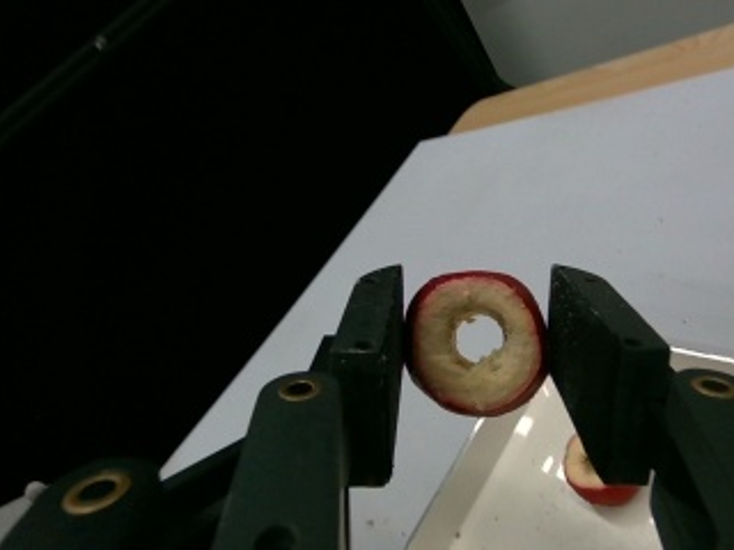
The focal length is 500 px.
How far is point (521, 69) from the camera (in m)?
1.684
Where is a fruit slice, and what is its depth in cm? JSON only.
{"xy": [485, 386], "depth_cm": 8.0}
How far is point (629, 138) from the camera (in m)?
0.350
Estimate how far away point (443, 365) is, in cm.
8.1
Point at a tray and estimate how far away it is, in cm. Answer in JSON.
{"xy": [505, 505], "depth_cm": 22.4}
